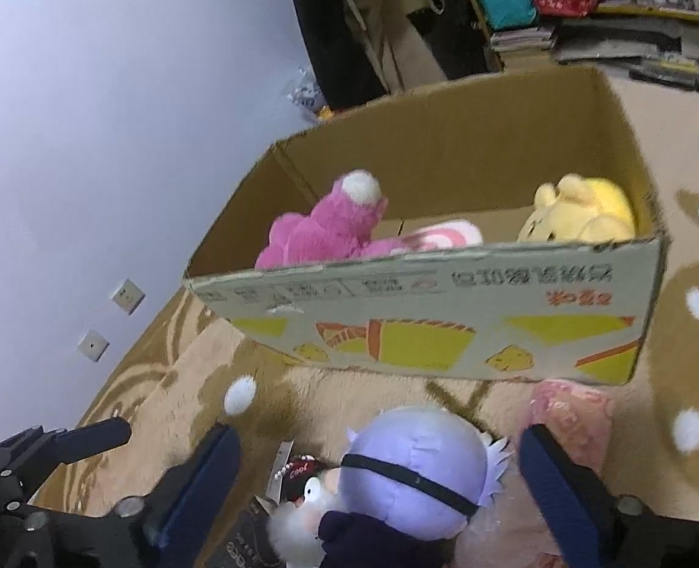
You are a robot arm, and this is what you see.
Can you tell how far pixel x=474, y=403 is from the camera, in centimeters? Its depth is about 19.3 centimeters.
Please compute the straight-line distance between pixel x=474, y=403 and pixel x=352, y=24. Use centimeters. Looks like 113.3 centimeters.
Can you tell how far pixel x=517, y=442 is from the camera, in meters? Pixel x=517, y=442 sits about 0.165 meters away.
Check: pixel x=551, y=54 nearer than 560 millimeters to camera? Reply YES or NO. NO.
